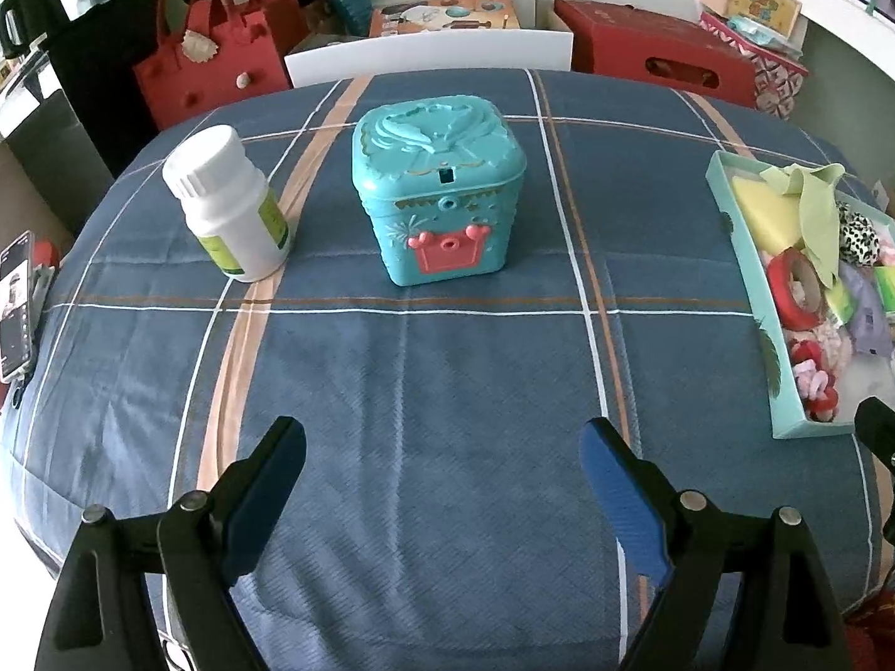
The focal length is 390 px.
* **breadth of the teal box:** 0.076 m
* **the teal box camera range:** 0.166 m
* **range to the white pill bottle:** 0.192 m
